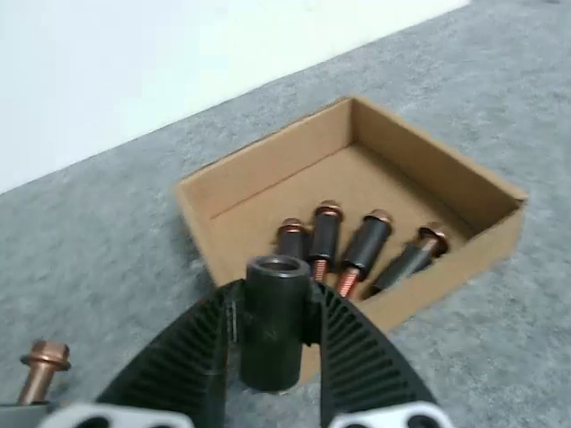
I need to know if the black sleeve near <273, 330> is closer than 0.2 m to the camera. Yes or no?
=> yes
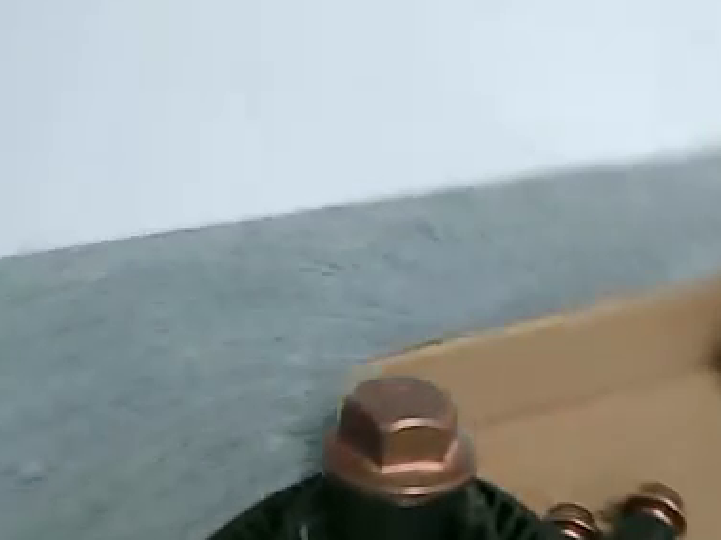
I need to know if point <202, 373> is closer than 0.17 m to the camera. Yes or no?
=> no
